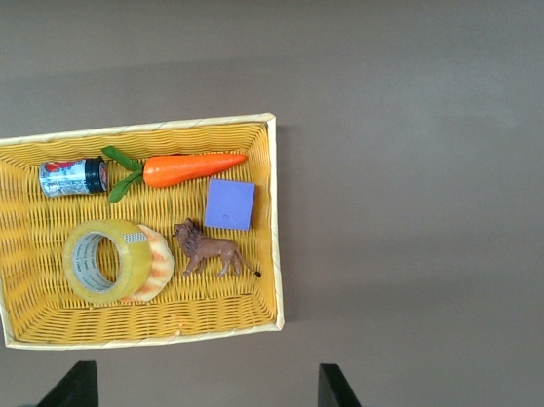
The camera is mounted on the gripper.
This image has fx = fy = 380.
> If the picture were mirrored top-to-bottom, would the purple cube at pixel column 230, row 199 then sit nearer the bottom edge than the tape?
yes
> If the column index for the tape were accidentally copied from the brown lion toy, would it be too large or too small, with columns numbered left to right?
too large
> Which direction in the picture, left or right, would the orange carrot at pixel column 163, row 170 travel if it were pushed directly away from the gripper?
left
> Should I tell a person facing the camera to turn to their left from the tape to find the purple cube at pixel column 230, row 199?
yes
